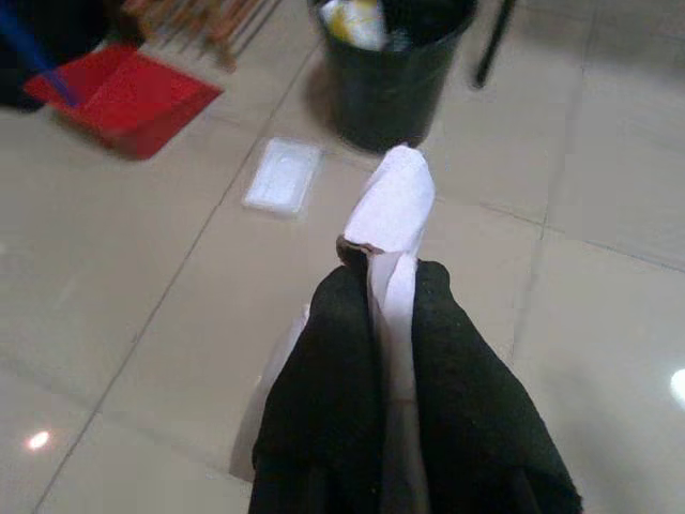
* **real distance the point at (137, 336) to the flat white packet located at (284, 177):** 38.7 cm
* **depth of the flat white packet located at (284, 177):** 84.9 cm
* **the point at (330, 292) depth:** 8.0 cm
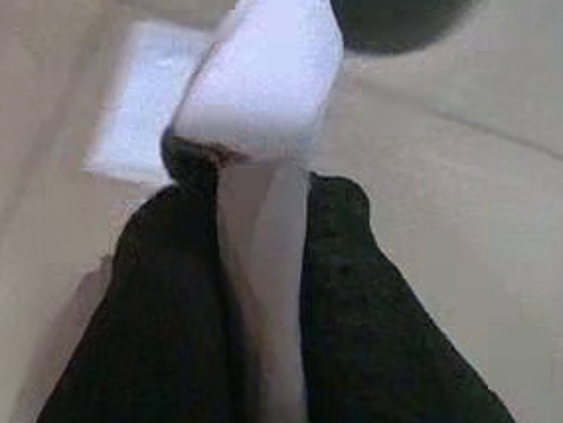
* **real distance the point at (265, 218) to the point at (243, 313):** 0.8 cm
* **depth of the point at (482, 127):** 73.6 cm
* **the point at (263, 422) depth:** 6.6 cm
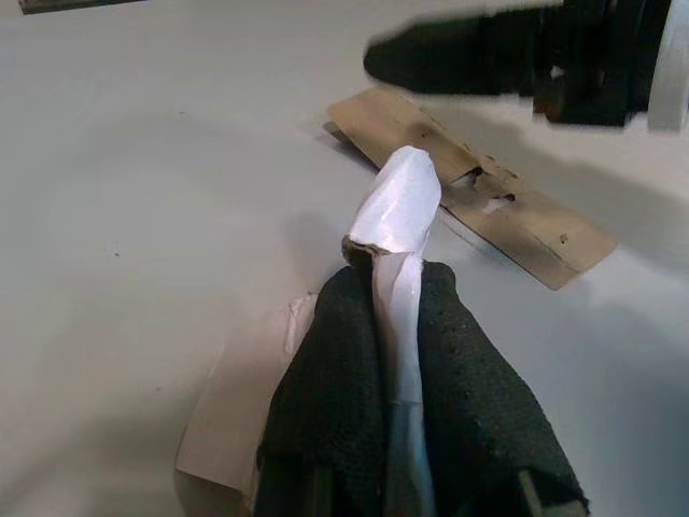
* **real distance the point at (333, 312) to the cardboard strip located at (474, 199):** 17.3 cm
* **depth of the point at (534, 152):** 26.7 cm
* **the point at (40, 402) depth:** 13.2 cm
